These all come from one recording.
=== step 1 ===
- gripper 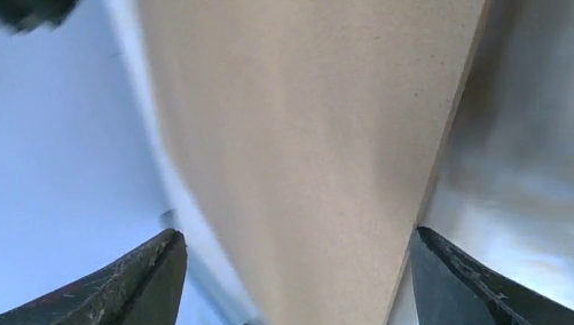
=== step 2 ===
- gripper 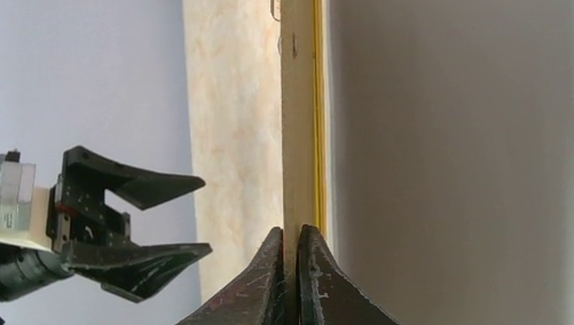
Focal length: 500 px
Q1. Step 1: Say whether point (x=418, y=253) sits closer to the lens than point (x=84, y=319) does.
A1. no

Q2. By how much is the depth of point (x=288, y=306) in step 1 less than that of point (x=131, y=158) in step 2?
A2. 537 mm

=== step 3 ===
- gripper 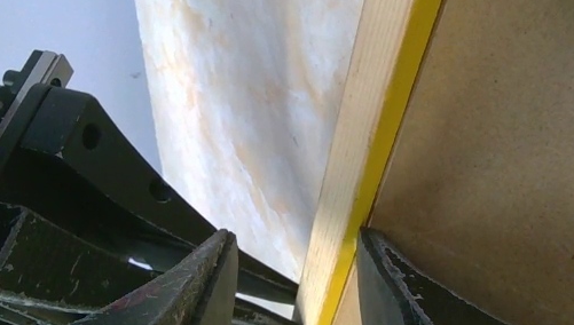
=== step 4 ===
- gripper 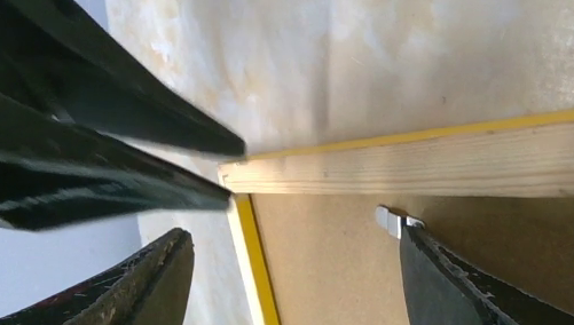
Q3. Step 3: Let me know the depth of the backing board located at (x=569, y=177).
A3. 85 mm

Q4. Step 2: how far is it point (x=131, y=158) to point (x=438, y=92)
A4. 697 mm

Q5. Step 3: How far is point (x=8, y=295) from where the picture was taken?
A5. 124 mm

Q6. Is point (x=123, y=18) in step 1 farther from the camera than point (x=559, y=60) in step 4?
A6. yes

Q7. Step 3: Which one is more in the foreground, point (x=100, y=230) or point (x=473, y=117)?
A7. point (x=473, y=117)

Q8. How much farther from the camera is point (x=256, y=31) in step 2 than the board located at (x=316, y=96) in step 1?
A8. 362 mm

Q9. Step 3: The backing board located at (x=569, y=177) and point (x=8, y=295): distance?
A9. 128 mm

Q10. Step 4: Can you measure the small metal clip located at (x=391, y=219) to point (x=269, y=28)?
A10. 105 mm

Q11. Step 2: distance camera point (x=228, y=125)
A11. 687 mm

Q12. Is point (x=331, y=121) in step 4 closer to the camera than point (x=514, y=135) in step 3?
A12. no

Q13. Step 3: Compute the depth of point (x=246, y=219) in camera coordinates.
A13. 287 mm

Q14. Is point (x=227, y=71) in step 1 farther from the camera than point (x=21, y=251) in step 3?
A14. yes

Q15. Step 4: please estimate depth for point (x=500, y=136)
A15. 104 mm

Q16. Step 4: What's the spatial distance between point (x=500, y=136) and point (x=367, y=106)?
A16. 70 mm

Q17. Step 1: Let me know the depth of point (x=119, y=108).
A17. 547 mm

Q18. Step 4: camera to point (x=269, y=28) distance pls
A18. 215 mm

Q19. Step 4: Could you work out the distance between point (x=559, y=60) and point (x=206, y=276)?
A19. 318 mm

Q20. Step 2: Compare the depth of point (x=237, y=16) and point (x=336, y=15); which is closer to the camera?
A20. point (x=336, y=15)

